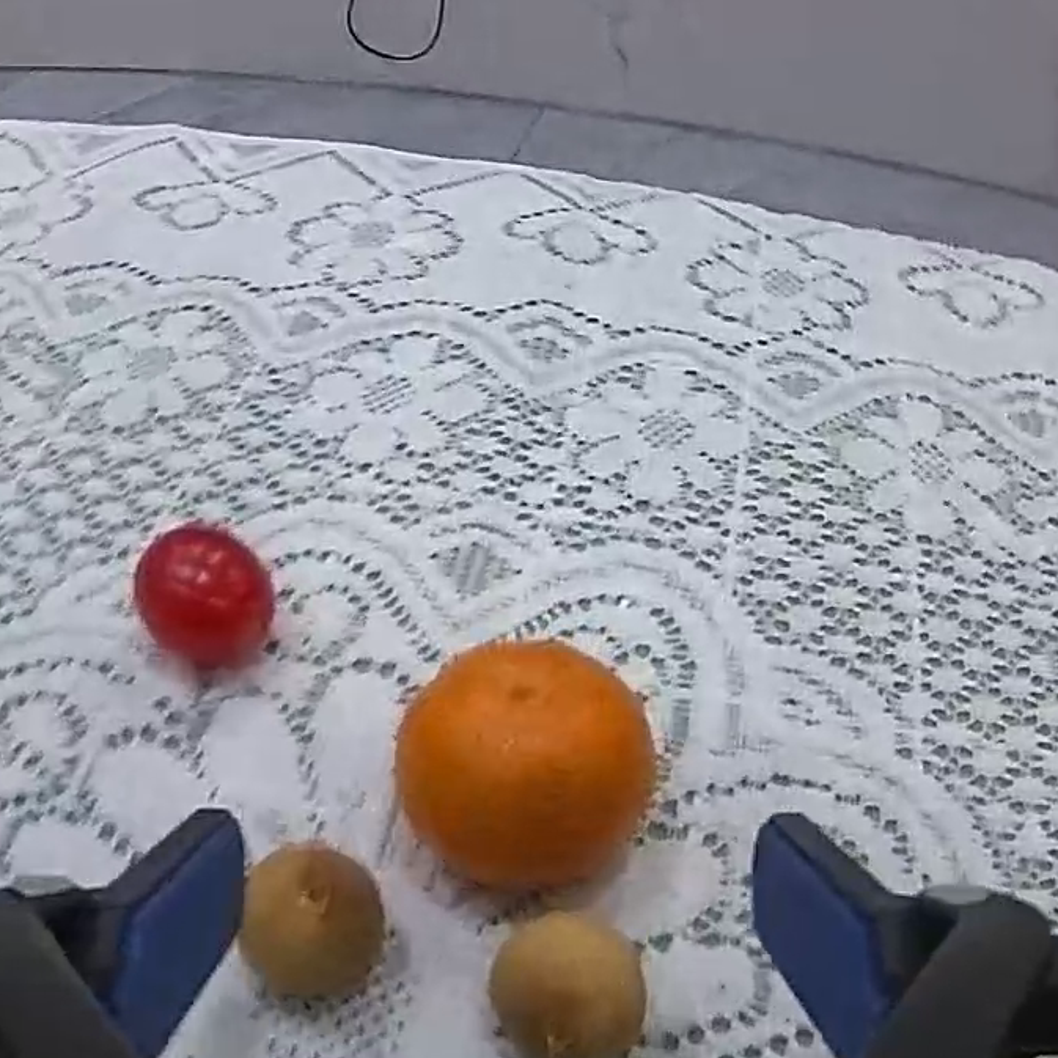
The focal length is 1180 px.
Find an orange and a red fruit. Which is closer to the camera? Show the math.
Orange: at (525, 783), depth: about 20.1 cm
Red fruit: at (205, 596), depth: about 24.7 cm
Depths: 20.1 < 24.7
Closer to the camera: orange
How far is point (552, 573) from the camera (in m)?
0.283
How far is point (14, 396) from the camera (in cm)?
33.0
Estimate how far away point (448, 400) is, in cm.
33.0
